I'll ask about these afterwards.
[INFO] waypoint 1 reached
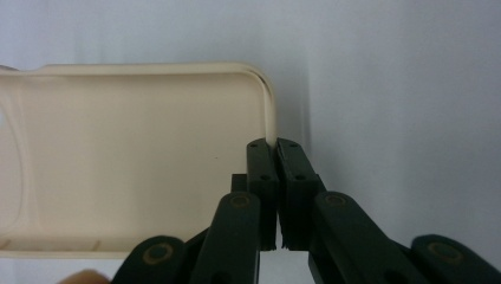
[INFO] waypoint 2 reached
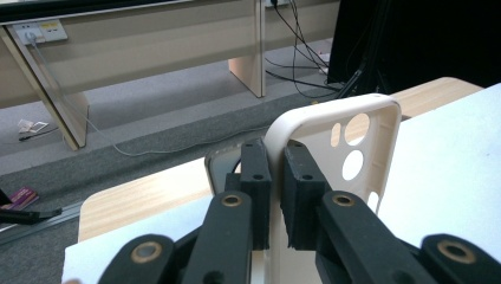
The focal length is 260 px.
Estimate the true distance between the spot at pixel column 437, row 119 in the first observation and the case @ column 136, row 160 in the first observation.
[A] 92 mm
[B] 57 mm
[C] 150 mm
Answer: [C]
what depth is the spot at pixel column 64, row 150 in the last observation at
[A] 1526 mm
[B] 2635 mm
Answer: [A]
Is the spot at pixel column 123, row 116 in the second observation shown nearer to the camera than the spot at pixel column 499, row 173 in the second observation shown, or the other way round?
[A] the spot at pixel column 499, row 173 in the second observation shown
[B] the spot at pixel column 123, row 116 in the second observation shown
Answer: [A]
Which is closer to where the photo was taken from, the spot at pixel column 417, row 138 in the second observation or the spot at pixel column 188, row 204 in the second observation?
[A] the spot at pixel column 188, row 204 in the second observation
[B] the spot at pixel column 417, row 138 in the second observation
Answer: [A]
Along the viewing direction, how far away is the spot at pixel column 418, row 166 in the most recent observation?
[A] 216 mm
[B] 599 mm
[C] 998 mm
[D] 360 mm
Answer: [D]
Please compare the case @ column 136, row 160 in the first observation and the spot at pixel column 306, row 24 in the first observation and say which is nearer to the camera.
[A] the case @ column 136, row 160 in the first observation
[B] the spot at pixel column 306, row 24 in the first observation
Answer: [B]
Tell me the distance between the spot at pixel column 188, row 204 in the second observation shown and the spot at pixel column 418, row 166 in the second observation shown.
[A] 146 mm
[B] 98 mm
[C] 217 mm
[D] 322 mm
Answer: [D]
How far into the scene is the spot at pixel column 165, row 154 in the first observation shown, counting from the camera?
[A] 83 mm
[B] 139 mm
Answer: [B]
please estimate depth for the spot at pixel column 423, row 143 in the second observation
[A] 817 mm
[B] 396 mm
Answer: [B]
